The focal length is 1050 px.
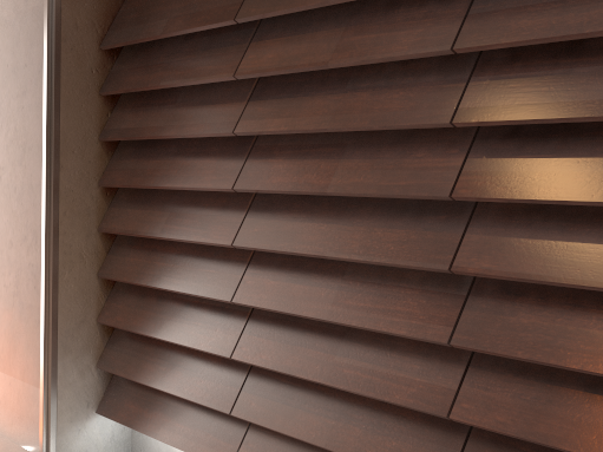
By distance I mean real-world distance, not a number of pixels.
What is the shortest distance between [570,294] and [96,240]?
227 centimetres

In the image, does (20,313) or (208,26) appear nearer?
(208,26)

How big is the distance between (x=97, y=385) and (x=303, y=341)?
136cm

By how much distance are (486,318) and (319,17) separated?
1.13m

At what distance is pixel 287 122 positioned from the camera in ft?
10.8

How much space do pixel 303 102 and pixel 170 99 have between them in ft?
2.81

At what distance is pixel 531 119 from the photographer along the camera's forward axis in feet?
8.33

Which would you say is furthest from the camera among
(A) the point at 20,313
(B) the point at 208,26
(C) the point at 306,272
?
(A) the point at 20,313

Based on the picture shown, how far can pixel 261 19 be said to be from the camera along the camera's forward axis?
11.7ft

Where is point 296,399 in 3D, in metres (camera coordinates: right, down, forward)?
(-0.02, 0.55, 3.36)

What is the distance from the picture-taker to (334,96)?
125 inches

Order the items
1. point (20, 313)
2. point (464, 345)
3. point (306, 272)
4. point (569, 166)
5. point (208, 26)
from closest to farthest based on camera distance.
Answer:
point (569, 166) → point (464, 345) → point (306, 272) → point (208, 26) → point (20, 313)

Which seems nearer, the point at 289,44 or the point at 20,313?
the point at 289,44

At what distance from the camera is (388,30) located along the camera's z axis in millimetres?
2976

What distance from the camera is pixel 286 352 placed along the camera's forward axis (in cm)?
335

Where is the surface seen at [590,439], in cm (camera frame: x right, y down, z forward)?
(64, 48, 246)

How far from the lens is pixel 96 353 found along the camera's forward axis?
14.2ft

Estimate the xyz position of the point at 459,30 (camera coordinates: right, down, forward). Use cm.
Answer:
(41, -51, 275)

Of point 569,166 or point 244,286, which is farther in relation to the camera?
point 244,286

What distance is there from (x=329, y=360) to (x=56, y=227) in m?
1.51

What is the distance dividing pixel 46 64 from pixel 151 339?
3.89 feet

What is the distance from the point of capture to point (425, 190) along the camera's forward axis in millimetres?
2826

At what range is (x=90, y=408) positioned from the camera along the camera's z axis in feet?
14.2
